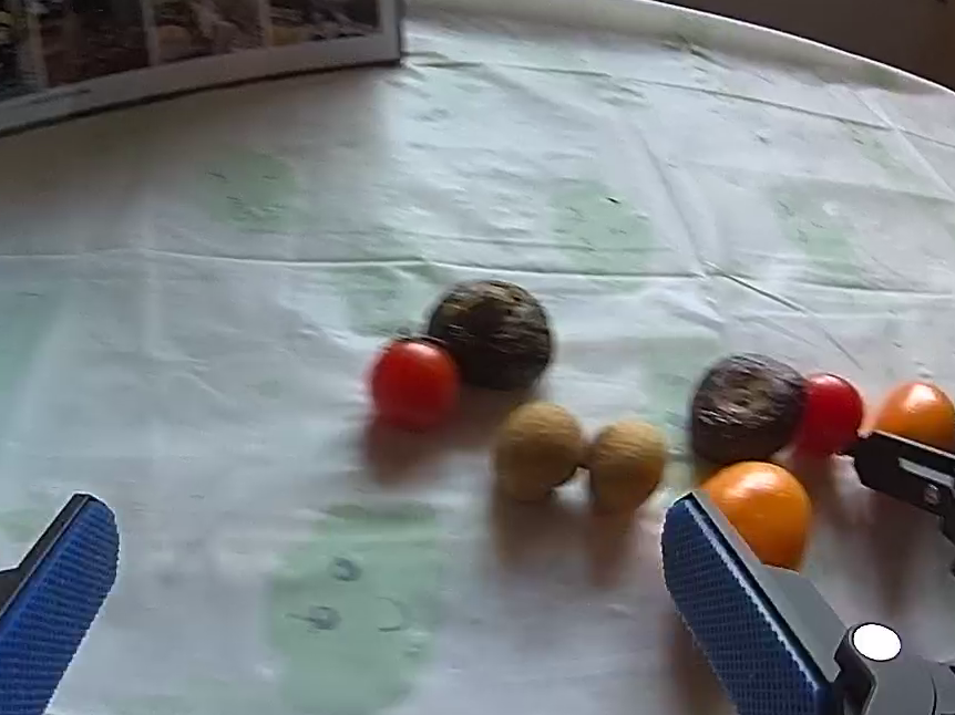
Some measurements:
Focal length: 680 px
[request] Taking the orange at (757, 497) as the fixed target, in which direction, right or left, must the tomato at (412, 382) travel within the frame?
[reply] Right.
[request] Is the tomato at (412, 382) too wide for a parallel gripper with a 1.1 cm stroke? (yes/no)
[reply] Yes.
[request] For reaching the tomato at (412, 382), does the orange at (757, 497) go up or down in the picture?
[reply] Up.
